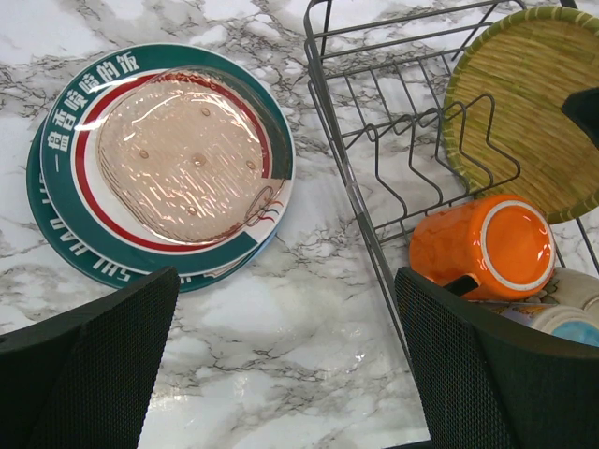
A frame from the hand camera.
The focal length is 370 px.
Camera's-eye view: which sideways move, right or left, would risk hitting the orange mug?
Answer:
Right.
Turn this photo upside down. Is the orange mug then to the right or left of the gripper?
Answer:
Left.
